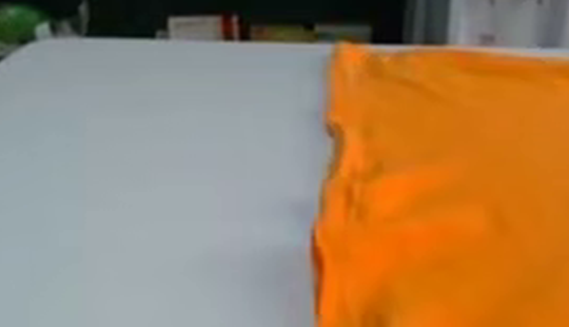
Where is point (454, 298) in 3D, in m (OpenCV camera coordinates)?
(0.070, 0.055, 0.275)

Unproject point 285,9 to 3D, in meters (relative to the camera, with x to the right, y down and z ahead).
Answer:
(0.008, -0.407, 1.917)

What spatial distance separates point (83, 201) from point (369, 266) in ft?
0.528

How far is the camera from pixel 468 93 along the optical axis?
515 millimetres

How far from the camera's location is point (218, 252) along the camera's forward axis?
0.318m

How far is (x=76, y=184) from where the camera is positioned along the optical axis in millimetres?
390

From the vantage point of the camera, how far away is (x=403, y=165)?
394 mm

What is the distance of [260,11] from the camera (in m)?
1.925

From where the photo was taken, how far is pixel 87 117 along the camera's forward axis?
1.598 ft

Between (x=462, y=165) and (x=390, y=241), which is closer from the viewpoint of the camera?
(x=390, y=241)

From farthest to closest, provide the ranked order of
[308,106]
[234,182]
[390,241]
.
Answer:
[308,106] > [234,182] > [390,241]

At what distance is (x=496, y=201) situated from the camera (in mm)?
354

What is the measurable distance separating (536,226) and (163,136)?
0.785 feet

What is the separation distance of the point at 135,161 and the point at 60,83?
0.571ft

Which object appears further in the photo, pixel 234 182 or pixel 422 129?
pixel 422 129

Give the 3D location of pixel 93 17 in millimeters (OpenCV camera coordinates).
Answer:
(-503, -382, 1964)

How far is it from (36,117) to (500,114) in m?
0.315

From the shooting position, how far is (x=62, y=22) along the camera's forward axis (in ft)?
6.321

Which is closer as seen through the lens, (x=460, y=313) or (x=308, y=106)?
(x=460, y=313)

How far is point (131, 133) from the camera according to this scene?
1.499 ft

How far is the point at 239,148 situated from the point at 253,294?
0.521 ft

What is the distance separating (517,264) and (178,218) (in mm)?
165

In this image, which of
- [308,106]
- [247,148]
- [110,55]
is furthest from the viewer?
[110,55]
